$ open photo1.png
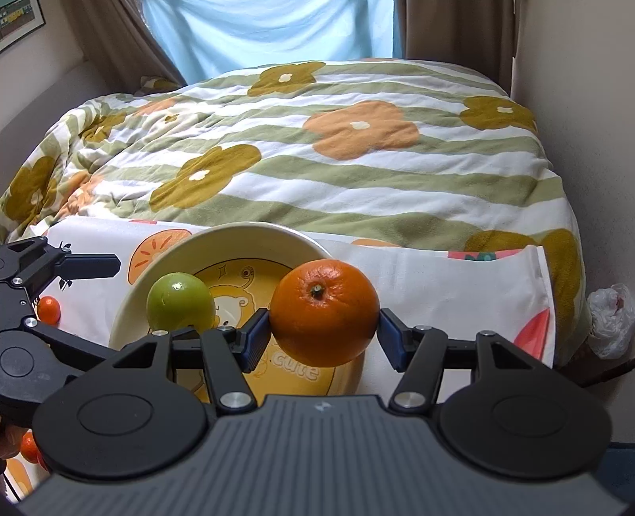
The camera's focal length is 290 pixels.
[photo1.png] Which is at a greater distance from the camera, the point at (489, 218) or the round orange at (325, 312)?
point at (489, 218)
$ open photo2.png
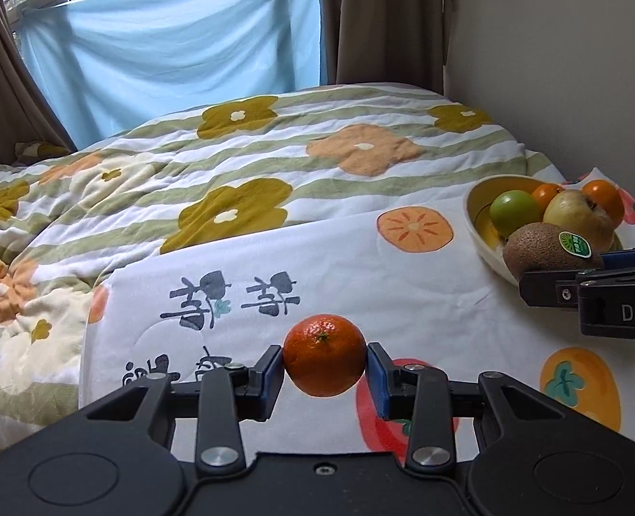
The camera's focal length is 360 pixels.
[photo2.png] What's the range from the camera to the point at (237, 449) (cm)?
6.3
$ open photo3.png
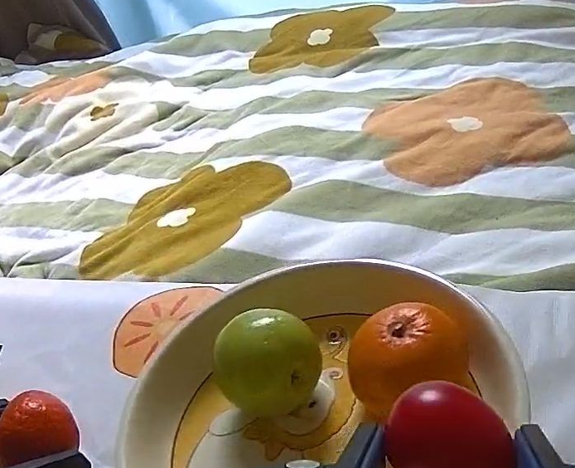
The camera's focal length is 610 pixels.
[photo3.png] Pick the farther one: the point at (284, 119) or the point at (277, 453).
point at (284, 119)
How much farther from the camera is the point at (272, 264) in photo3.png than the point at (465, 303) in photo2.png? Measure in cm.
39.1
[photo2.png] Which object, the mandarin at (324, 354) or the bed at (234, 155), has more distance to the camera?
bed
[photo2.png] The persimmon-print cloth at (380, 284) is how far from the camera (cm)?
32.7
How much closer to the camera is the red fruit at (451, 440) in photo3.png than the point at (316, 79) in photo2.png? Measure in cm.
140.3
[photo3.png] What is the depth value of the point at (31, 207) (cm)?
102.9
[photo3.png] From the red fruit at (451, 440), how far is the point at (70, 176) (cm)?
105.2
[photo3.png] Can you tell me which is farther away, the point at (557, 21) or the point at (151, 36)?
point at (151, 36)
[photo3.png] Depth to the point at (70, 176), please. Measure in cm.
107.3
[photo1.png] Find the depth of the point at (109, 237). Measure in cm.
32.4
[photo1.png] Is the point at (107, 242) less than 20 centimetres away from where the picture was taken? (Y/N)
N.
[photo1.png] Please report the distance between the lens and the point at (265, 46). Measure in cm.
123.3
